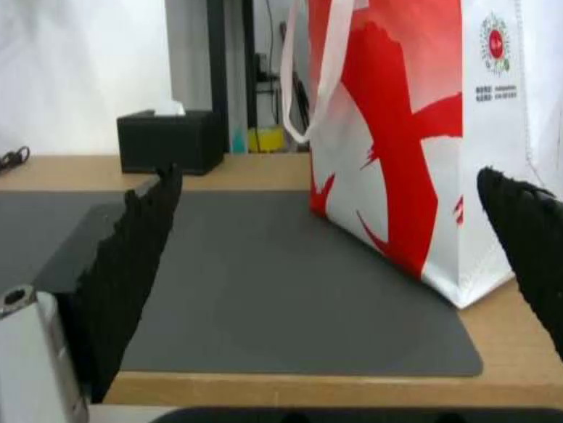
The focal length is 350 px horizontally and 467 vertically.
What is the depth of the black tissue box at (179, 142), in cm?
76.1
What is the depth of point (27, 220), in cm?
56.9
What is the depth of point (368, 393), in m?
0.30
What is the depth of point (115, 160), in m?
0.87
